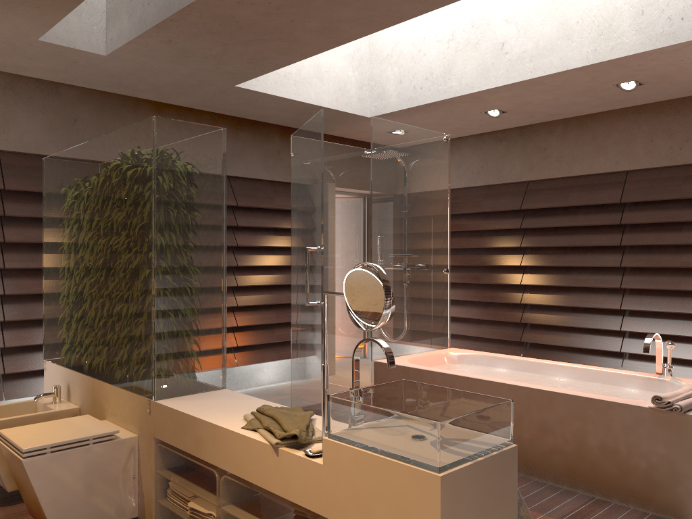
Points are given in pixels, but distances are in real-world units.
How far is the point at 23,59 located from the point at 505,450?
151 inches

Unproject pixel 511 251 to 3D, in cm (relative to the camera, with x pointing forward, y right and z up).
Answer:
(617, 171, 8)

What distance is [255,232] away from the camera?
19.3 ft

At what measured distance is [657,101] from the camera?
4.90m

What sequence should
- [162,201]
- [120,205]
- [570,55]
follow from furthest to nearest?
[570,55] → [120,205] → [162,201]

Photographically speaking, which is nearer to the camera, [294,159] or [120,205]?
[120,205]

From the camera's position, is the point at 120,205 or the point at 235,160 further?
the point at 235,160

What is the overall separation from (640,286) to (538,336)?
1.10m

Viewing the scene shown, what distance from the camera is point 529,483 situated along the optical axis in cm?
321

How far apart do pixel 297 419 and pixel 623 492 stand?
1.82 metres

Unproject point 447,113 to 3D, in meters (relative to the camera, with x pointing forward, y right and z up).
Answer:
(5.33, 0.90, 1.30)

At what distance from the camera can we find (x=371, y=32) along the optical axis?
3414 mm

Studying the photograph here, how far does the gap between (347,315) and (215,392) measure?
2628 mm

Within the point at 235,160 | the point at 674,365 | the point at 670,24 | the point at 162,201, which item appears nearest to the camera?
the point at 162,201

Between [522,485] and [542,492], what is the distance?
120 mm

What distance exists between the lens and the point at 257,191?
590 centimetres

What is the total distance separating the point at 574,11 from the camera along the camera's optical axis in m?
4.06

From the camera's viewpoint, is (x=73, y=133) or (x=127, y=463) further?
(x=73, y=133)

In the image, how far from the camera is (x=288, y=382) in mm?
6226

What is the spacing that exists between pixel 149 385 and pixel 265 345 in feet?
11.3

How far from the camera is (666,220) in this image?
5027 millimetres

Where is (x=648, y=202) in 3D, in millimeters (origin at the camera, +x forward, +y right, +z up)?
(5226, 2637, 498)

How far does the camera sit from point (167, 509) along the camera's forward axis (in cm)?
255
